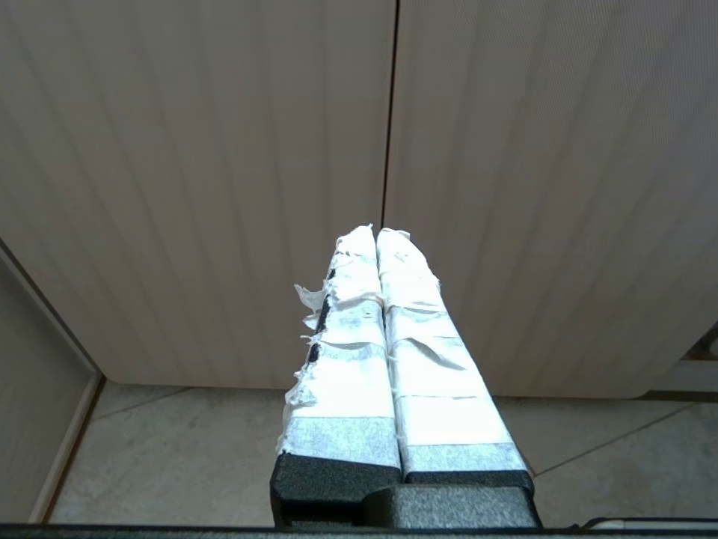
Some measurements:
farther from camera: the point at (191,137) or the point at (110,314)?
The point at (110,314).
farther from camera: the point at (703,59) or the point at (190,303)?
The point at (190,303).
farther from camera: the point at (391,186) or the point at (107,338)?
The point at (107,338).
What is the Euclidean distance between the point at (391,186) and the point at (703,59)? I need it in mm.
258 mm.
